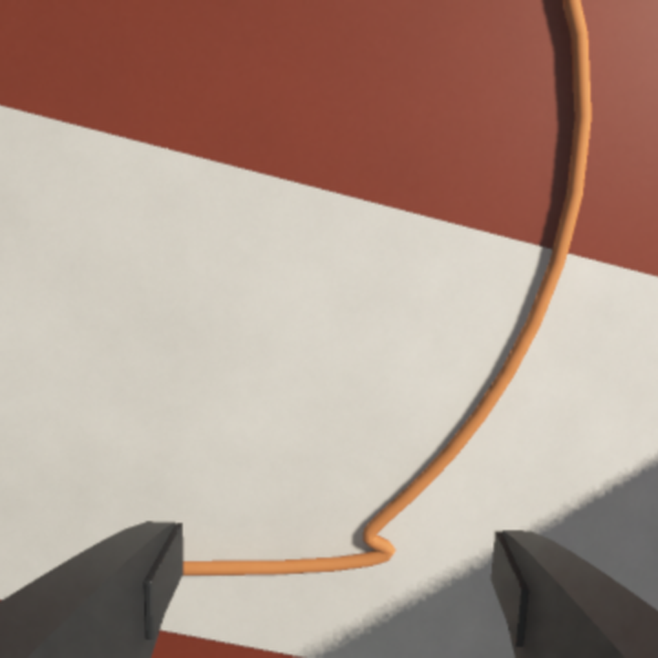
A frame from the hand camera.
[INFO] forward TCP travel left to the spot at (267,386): 12.4 centimetres.
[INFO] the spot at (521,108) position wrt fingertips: 6.7 centimetres to the right, then 10.7 centimetres up, then 12.6 centimetres forward.
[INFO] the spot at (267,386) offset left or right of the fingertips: 3.1 centimetres to the left.
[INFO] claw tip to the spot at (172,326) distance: 14.3 centimetres.
